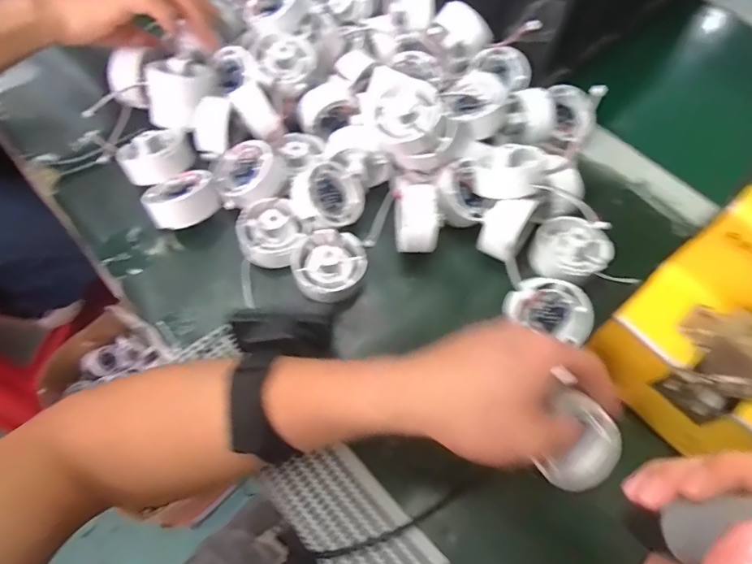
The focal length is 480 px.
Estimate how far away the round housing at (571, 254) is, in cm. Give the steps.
Edge pixels: (527, 250), (614, 250)
Real span ≈ 7.1 cm
Span in the image = 614 - 527 = 87 px
Distance = focal length · real span / span in the image = 480 · 7.1 / 87 = 39.2 cm
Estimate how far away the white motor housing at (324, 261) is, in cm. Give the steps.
Edge pixels: (290, 264), (368, 264)
Real span ≈ 6.2 cm
Span in the image = 368 - 290 = 78 px
Distance = focal length · real span / span in the image = 480 · 6.2 / 78 = 38.2 cm
